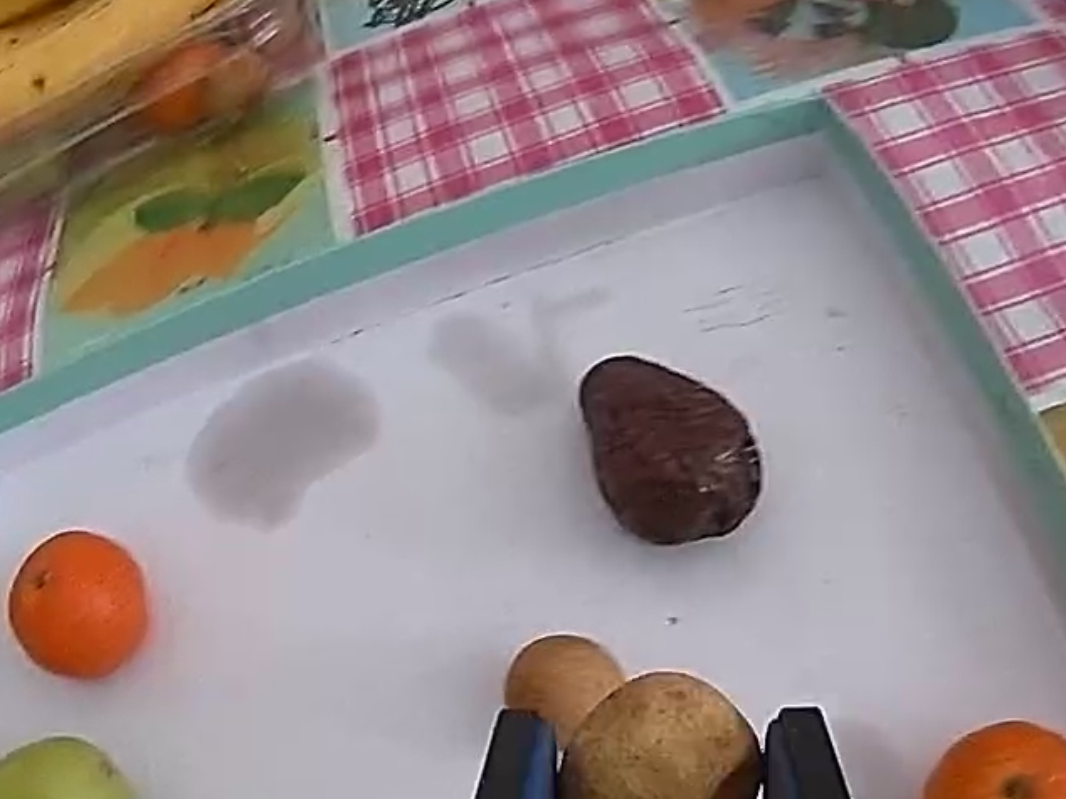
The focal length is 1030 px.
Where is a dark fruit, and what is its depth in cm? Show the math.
Pixel: (675, 453)
Edge pixels: (592, 463), (750, 429)
Apparent size = √((750 − 592)² + (463 − 429)²) = 162 px
Physical size ≈ 3.6 cm
Depth = focal length × physical size ÷ apparent size = 1030 × 3.6 ÷ 162 = 22.9 cm
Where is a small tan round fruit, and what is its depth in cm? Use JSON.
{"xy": [666, 764], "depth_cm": 10.9}
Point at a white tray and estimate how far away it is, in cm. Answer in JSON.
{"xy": [301, 703], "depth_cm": 23.7}
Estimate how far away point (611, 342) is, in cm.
27.5
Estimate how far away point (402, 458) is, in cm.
26.6
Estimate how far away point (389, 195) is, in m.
0.31
